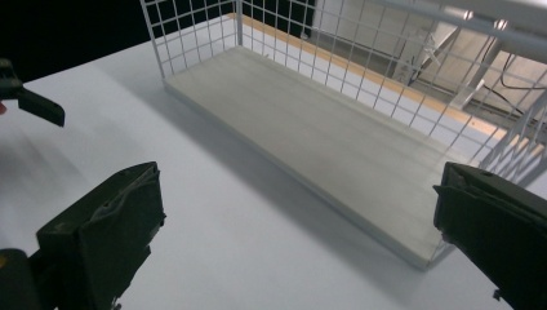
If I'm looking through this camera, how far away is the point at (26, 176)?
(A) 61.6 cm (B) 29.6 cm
B
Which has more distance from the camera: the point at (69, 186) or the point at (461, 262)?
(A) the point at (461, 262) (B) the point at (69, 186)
B
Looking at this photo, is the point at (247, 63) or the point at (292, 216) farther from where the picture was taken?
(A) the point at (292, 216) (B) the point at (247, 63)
B
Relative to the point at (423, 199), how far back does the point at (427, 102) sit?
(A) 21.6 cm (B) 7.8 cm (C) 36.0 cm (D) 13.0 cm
D
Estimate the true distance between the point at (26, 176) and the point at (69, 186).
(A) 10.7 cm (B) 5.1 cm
B
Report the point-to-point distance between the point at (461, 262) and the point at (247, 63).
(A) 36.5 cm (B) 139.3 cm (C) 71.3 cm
A
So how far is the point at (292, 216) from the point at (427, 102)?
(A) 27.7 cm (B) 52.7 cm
A
